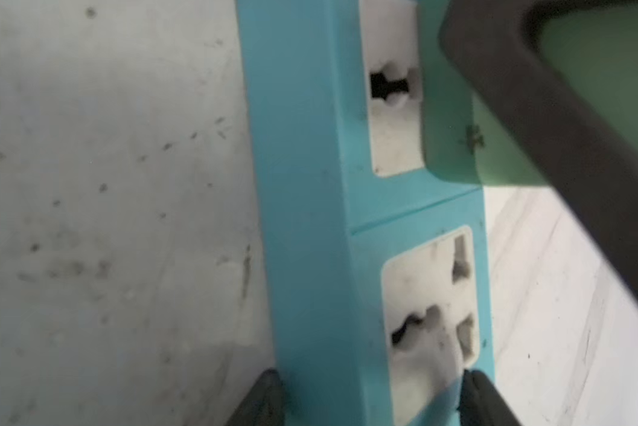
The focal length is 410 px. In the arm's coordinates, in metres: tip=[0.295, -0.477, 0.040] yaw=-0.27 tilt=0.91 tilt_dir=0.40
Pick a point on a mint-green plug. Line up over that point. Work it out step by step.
Mint-green plug: pixel (451, 133)
Going straight down, the gripper lands at: (375, 398)
Offset right in the picture ~ 0.002 m
Offset up in the picture ~ 0.057 m
Picture right, in the arm's axes = (cos(yaw), sin(yaw)) = (cos(-0.27), sin(-0.27)) = (0.964, -0.267)
Picture up, in the arm's axes = (-sin(yaw), cos(yaw)) = (0.267, 0.964)
Move = offset right * picture right + offset up * picture up = 0.002 * (0.964, -0.267) + 0.057 * (0.267, 0.964) = (0.017, 0.054) m
Target = tip + move = (0.295, -0.477) + (0.017, 0.054) = (0.312, -0.423) m
Length of the move = sqrt(0.017**2 + 0.054**2) = 0.057 m
Lined up to begin with (within 0.02 m)? 0.057 >= 0.02, so no
